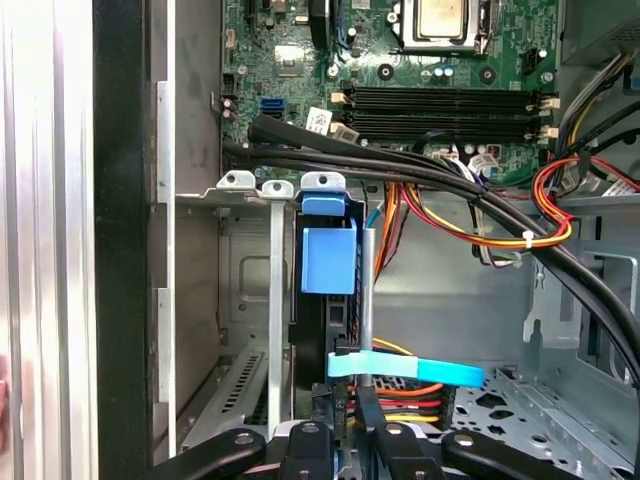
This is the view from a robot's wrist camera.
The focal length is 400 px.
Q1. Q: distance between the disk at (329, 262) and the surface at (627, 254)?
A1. 17.7 centimetres

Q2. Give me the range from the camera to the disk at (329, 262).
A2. 15.7 centimetres

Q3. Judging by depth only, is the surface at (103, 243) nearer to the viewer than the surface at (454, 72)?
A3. Yes

